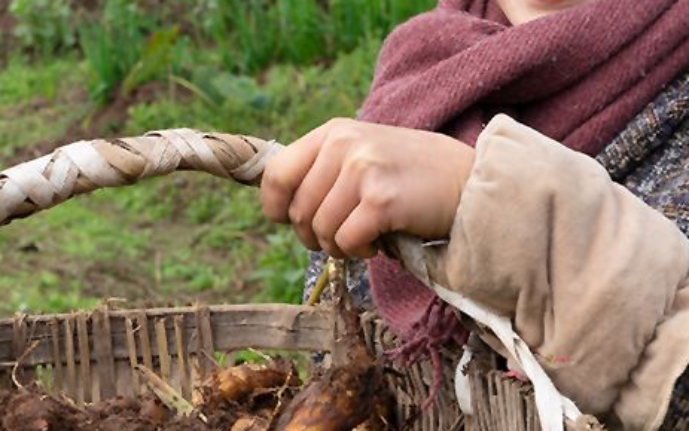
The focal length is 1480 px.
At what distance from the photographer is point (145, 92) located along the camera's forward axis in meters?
5.43

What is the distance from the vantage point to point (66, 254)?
446cm

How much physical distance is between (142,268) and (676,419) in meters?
3.21

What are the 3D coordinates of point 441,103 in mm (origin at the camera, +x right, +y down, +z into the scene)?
(108, -125, 1661)

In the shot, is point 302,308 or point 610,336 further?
point 302,308

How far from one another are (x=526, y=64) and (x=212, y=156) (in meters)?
0.40

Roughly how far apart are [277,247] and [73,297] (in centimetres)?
58

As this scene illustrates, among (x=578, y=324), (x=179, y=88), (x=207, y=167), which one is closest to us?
(x=578, y=324)

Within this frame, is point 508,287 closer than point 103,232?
Yes

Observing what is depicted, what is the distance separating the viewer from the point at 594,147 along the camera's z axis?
166 cm

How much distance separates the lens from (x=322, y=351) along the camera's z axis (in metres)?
1.80

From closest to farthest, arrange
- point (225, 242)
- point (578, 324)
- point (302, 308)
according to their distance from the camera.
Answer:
1. point (578, 324)
2. point (302, 308)
3. point (225, 242)

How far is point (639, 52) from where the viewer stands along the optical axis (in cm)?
164

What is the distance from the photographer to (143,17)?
19.5ft

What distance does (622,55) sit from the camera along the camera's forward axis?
165cm

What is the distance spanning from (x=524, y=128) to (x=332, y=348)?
21.2 inches

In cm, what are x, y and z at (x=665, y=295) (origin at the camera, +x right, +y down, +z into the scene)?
(26, 6, 121)

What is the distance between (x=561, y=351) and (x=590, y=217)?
112mm

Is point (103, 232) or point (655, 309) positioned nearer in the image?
point (655, 309)

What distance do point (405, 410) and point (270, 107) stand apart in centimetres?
340

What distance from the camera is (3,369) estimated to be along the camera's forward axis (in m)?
1.75

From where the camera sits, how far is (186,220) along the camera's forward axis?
4.77 m

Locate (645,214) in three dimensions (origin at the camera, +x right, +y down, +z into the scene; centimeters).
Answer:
(25, 0, 122)
